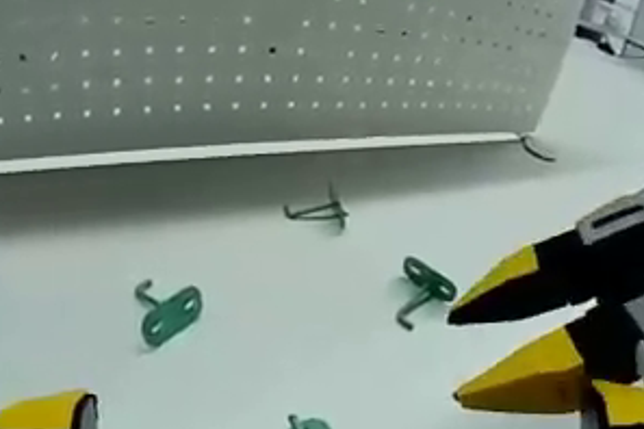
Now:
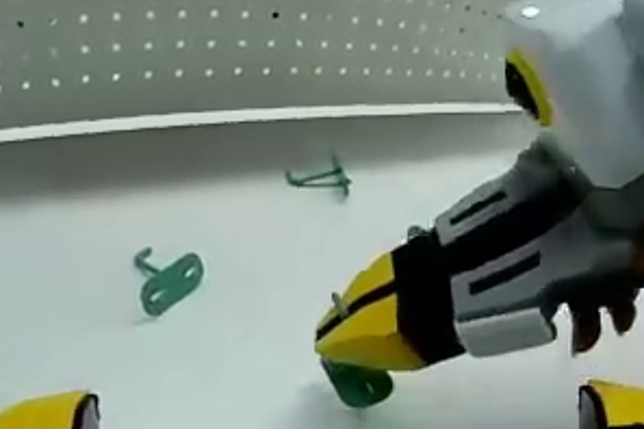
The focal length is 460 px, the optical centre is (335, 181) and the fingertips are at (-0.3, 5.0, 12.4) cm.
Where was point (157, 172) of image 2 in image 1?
[157, 205]
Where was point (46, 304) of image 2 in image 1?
[48, 333]
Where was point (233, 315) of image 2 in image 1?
[232, 347]
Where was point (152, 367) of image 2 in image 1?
[153, 397]
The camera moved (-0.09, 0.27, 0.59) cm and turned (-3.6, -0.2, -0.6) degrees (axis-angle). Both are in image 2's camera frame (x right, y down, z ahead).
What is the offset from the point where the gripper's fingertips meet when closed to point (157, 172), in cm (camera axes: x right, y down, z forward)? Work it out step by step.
In image 1: (157, 205)
Lens distortion: small
Without the rotation = (157, 205) rotated by (3.6, 0.2, 0.6) degrees = (159, 174)
Parallax in x = 159 - 157 = 2 px, too small to triangulate
Depth ≈ 33.0 cm
Right of the camera ≈ -13.5 cm
Down from the camera ≈ -0.7 cm
From the fingertips = (right, down, depth) - fingertips = (-13.5, -0.7, 33.0) - (-0.3, 5.0, 12.4) = (-13.2, -5.7, 20.6) cm
Between the fingers? no
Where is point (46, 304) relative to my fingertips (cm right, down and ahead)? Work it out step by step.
In image 1: (48, 333)
Lens distortion: too large to triangulate
Depth ≈ 21.8 cm
Right of the camera ≈ -16.5 cm
Down from the camera ≈ 7.0 cm
From the fingertips = (right, down, depth) - fingertips = (-16.5, 7.0, 21.8) - (-0.3, 5.0, 12.4) = (-16.2, 2.0, 9.4) cm
Between the fingers? no
